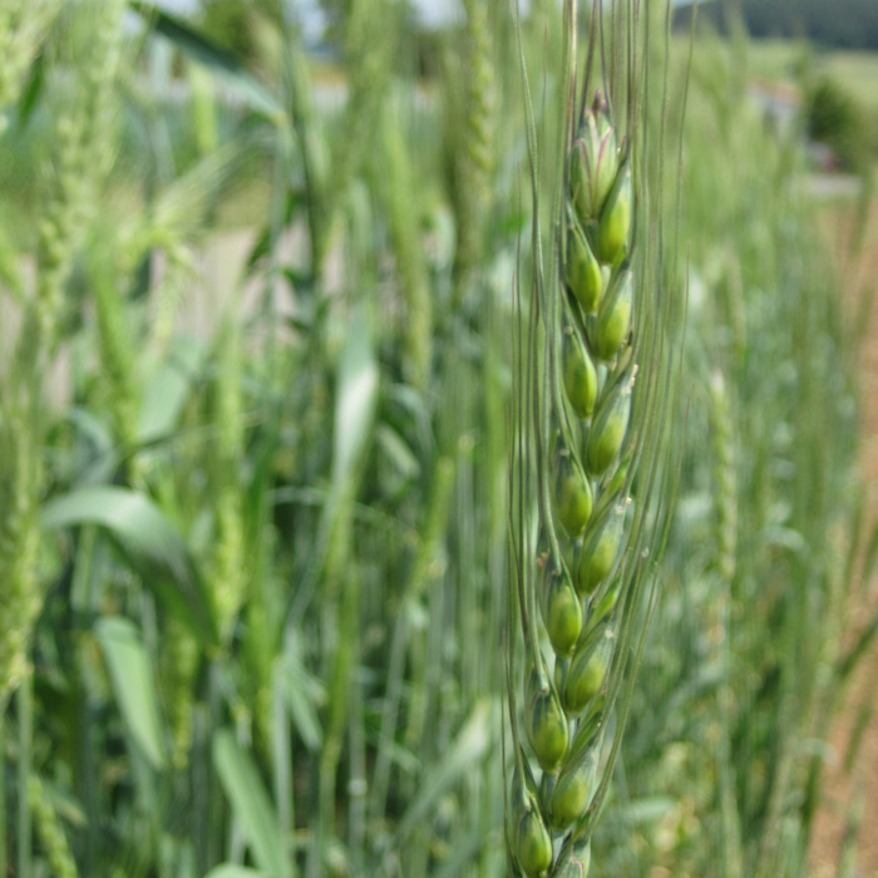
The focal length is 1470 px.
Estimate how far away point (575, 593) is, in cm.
14.8
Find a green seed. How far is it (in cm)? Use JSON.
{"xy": [593, 161], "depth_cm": 14.8}
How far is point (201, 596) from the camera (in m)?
0.216
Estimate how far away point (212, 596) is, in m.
0.219
